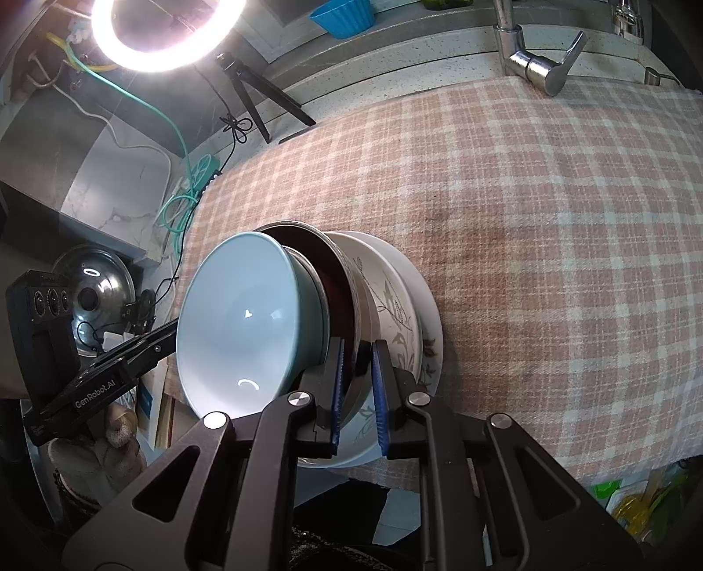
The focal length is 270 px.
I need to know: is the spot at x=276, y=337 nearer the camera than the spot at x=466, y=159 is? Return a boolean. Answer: true
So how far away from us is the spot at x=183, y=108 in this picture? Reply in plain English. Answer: The spot at x=183, y=108 has a depth from the camera of 44.9 centimetres.
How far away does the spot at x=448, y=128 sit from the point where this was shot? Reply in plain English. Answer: The z-distance from the camera to the spot at x=448, y=128 is 24.4 centimetres.
